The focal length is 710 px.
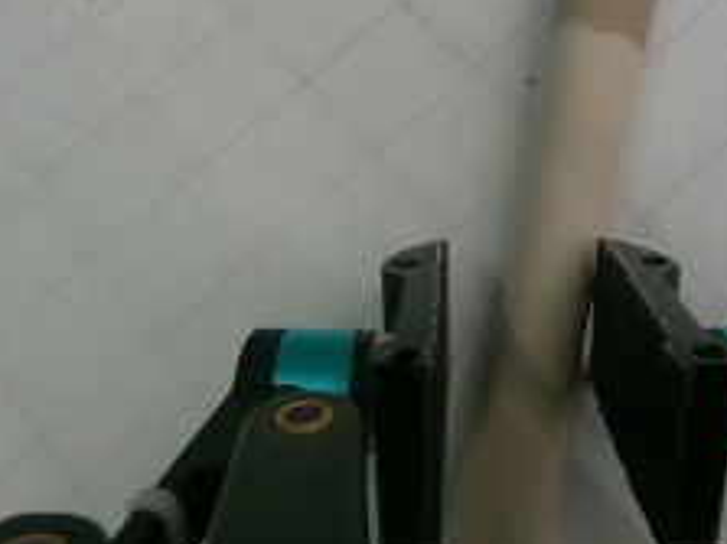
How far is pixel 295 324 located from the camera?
117 mm

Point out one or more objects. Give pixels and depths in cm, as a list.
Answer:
- handle (565, 213): 10.0 cm

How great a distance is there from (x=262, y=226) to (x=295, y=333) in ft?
0.139

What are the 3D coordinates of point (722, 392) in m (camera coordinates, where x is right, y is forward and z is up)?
(0.034, 0.064, -0.012)

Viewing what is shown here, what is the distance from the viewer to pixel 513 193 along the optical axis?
0.377ft

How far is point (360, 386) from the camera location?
3.09 inches

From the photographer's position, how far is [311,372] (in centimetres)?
8.0

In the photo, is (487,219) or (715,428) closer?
(715,428)

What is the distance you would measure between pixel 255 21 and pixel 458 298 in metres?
0.065

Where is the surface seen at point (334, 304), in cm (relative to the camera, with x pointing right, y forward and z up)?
(-0.4, 11.6, -0.5)

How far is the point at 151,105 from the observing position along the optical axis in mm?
133

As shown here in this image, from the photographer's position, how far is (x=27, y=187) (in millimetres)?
133

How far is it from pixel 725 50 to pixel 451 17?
0.048m

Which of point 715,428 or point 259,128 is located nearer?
point 715,428

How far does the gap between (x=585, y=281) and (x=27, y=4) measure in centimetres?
11.8

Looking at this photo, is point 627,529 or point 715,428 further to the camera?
point 627,529

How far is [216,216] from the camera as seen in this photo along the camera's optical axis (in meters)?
0.124

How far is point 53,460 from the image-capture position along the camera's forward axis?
11.9 cm
